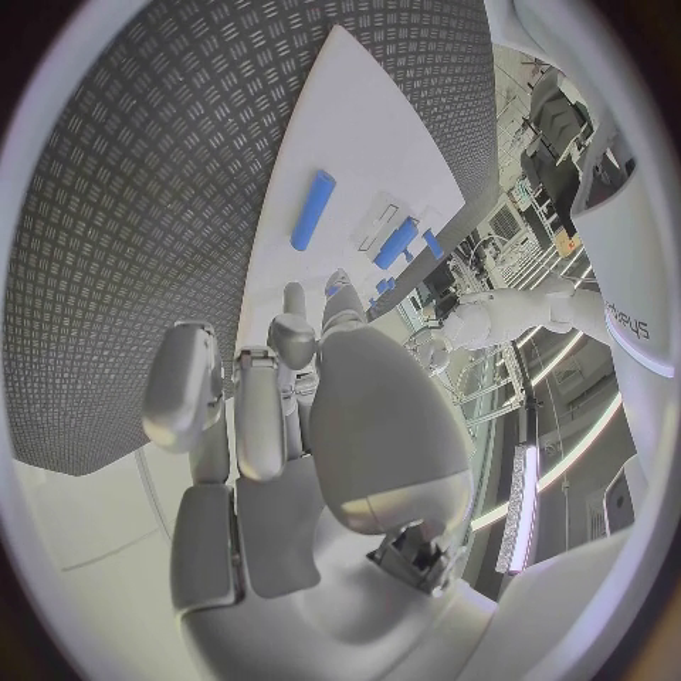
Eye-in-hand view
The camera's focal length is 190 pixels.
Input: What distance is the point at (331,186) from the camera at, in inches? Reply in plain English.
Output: About 4 inches.
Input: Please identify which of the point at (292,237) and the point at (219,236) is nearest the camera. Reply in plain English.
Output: The point at (219,236) is nearer the lens.
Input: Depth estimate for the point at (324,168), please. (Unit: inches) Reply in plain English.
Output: The point at (324,168) sits about 4 inches away.
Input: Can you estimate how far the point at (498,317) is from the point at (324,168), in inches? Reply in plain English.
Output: It comes to 19 inches.
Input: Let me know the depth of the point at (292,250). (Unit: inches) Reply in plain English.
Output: About 6 inches from the camera.
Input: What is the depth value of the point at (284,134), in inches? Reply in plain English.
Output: I'd say 3 inches.
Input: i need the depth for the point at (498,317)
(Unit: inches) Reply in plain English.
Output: Estimated at 14 inches.
